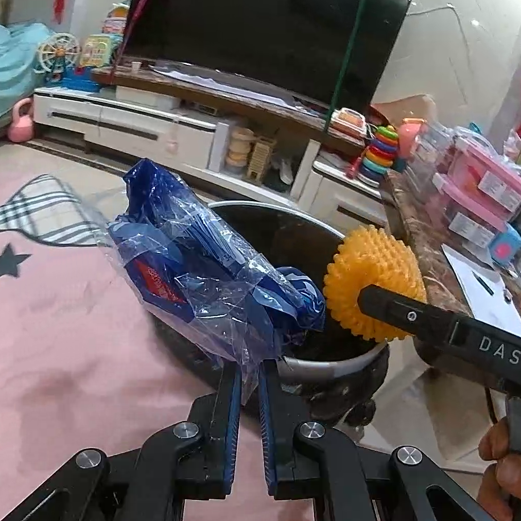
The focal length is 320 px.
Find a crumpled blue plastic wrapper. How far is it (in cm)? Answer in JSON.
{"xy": [205, 280], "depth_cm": 11.5}
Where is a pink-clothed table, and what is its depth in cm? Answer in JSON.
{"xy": [30, 363], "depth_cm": 16.6}
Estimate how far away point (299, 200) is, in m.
1.20
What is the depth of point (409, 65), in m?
0.99
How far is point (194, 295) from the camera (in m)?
0.11
